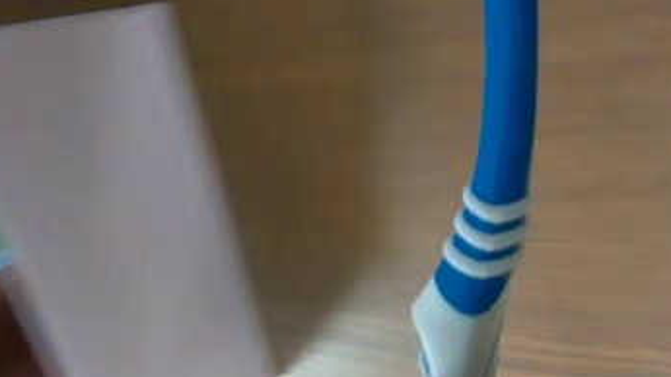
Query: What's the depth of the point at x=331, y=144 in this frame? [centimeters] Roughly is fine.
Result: About 26 centimeters
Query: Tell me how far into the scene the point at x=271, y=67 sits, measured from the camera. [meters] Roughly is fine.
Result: About 0.26 meters
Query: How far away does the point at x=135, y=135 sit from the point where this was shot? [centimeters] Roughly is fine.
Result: About 26 centimeters
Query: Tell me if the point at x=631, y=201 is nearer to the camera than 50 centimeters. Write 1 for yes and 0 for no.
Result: 1
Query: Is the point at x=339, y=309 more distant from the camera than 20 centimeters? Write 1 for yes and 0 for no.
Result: 1
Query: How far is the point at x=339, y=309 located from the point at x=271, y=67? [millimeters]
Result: About 112 millimeters
